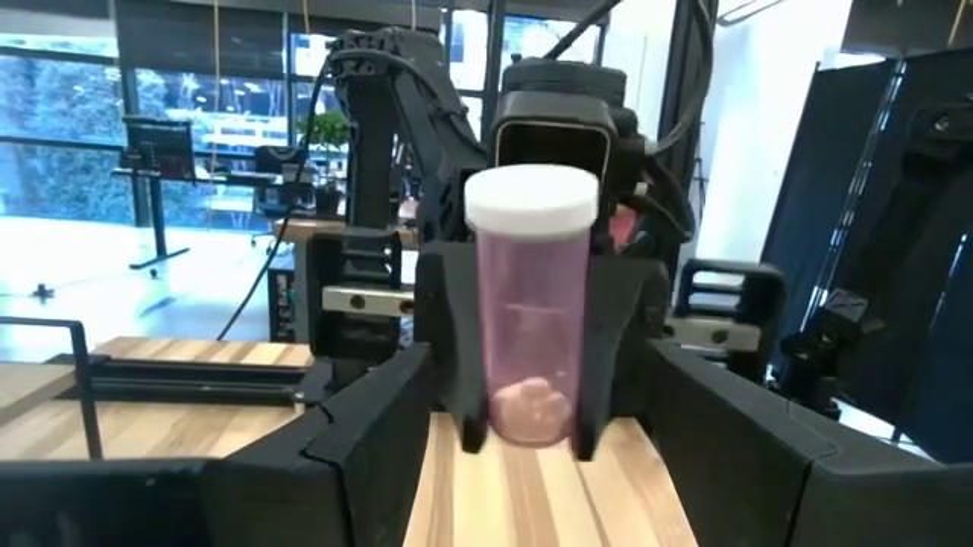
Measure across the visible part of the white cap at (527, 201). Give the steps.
Physical span ≈ 2.5 cm
Opposite edges: (465, 201), (596, 201)
Span in the image = 596 - 465 = 131 px
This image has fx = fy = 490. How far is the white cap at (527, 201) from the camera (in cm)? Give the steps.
Depth = focal length * physical span / span in the image = 490 * 2.5 / 131 = 9.4 cm
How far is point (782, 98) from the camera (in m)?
3.360
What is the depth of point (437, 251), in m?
0.178
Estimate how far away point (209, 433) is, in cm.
53.2
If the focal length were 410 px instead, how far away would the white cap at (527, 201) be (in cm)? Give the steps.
Depth = focal length * physical span / span in the image = 410 * 2.5 / 131 = 7.8 cm
